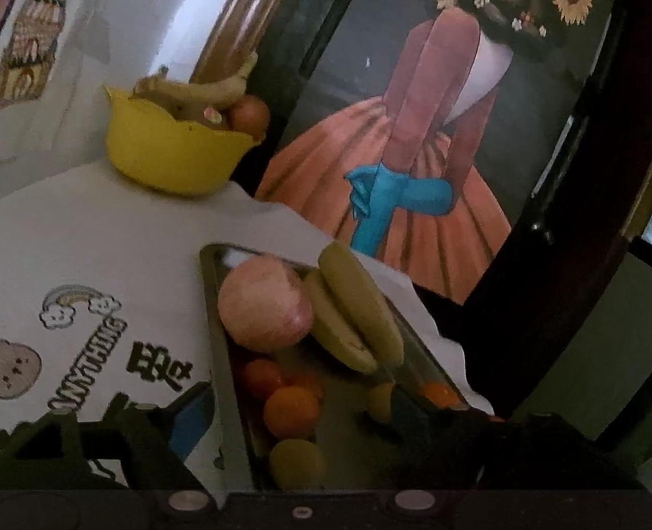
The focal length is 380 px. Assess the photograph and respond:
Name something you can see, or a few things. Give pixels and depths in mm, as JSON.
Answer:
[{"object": "yellow-green fruit", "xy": [296, 462], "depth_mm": 161}, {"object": "yellow bowl", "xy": [175, 153], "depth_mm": 394}, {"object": "apple", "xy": [265, 310], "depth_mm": 230}, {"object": "metal tray", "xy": [224, 380], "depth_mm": 200}]

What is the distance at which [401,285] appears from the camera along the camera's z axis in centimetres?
57.4

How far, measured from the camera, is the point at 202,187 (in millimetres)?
454

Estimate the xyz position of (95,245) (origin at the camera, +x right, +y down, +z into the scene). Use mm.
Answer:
(-188, -19, 275)

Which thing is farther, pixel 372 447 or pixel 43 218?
pixel 43 218

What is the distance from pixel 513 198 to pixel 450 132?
247 mm

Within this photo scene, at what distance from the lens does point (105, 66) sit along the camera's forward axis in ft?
1.224

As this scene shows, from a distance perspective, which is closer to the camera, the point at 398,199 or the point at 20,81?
the point at 20,81

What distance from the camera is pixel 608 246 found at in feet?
2.507

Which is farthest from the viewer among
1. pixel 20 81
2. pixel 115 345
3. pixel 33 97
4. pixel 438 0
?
pixel 438 0

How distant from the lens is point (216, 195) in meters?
0.524

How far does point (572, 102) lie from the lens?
82.1 centimetres

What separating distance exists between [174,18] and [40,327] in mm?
545

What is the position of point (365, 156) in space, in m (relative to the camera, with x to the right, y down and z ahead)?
(0.090, -0.244, 0.841)

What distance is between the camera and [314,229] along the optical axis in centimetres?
61.1

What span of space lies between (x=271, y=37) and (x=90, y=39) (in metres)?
0.508

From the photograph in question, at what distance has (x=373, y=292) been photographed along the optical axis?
29.5cm

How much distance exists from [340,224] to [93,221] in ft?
2.121
